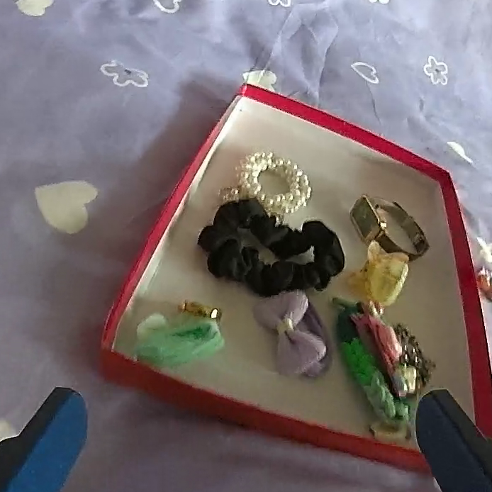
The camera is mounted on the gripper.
Input: Does the left half of the photo contain less or more of the red box at pixel (158,247) than the right half?
a) less b) more
Output: b
Input: Which way should a wrist camera swing, left or right, to re-center its view from the black scrunchie to the watch?
a) left b) right
Output: b
Input: Rotating the picture 90 degrees counterclockwise, which would sit farther right, the black scrunchie or the purple bow?
a) the black scrunchie b) the purple bow
Output: b
Input: Someone behind the camera is looking at the watch. Which way should they turn their head to see the black scrunchie, left or right?
a) left b) right
Output: a
